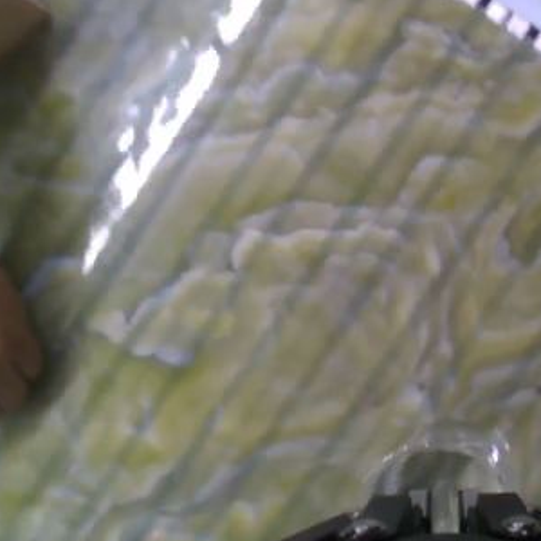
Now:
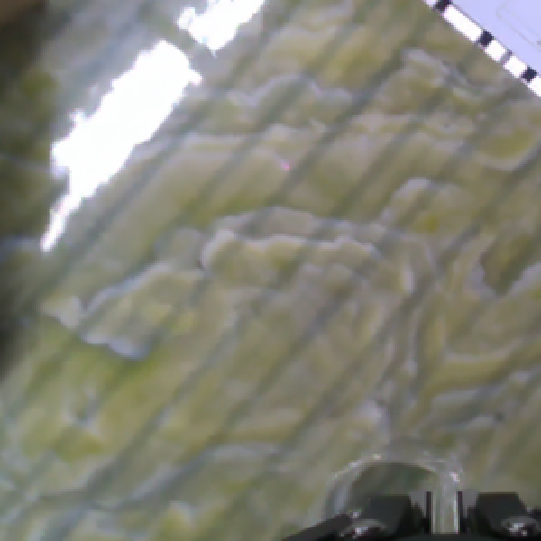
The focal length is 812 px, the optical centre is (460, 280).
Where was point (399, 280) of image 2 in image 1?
[425, 262]
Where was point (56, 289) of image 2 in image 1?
[100, 305]
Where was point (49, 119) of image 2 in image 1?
[71, 138]
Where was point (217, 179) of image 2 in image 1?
[236, 181]
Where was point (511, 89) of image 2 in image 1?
[516, 51]
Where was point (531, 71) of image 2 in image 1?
[534, 29]
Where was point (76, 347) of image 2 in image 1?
[125, 359]
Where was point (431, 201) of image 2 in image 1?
[448, 177]
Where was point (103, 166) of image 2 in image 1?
[130, 181]
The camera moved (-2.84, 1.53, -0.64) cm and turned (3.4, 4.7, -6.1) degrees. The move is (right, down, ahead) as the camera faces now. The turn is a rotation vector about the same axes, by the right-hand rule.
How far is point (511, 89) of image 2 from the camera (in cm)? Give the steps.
Same point in image 1: (516, 51)
Lens distortion: small
Without the rotation = (516, 51) rotated by (-3.4, -4.7, 6.1) degrees = (470, 106)
Disparity in x = 470 - 511 = -41 px
Pixels from centre = 470 - 460 = 10 px
Depth = (focal length · move right - pixels from centre · move ahead) / disparity = (812 · (-2.84) - 10 · (-0.64)) / (-41) = (-2306.08 - (-6.4)) / (-41) = -2299.68 / (-41) = 56.1 cm
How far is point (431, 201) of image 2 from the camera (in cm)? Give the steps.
Same point in image 1: (448, 177)
Lens distortion: small
Without the rotation = (448, 177) rotated by (-3.4, -4.7, 6.1) degrees = (390, 221)
Disparity in x = 390 - 431 = -41 px
Pixels from centre = 390 - 460 = -70 px
Depth = (focal length · move right - pixels from centre · move ahead) / disparity = (812 · (-2.84) - (-70) · (-0.64)) / (-41) = (-2306.08 - 44.8) / (-41) = -2350.88 / (-41) = 57.3 cm
